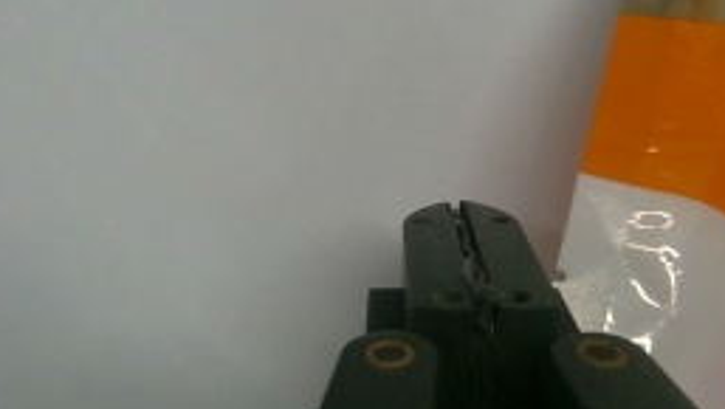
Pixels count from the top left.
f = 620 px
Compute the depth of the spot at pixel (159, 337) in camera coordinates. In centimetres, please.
11.6 centimetres

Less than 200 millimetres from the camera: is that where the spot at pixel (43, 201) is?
Yes

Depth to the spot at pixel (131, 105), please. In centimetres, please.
13.2 centimetres

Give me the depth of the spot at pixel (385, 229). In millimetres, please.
126 millimetres

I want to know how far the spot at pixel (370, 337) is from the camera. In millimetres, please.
76 millimetres

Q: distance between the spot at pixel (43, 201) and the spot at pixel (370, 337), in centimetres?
8.1 centimetres

